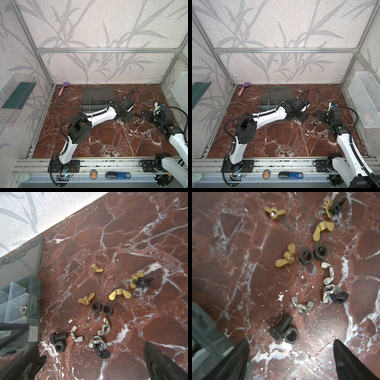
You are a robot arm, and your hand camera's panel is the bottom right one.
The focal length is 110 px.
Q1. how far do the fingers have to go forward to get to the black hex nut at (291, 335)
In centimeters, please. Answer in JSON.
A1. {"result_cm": 5.7}

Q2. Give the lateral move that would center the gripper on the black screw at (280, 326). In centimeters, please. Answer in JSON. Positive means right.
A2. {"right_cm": -1.6}

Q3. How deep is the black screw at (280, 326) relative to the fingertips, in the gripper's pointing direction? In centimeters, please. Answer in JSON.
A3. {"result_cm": 5.7}

